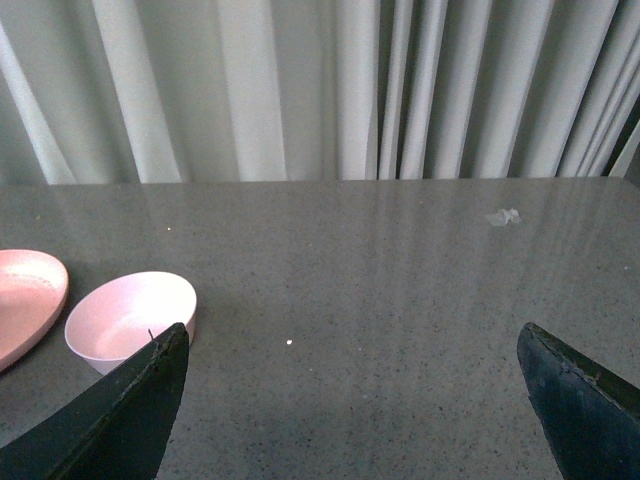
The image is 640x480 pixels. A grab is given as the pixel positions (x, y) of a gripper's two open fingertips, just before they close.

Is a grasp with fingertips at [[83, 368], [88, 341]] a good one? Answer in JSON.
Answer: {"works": false, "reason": "too_narrow"}

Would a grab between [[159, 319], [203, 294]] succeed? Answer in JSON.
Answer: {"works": true}

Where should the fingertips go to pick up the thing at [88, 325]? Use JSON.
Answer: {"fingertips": [[54, 360], [117, 333]]}

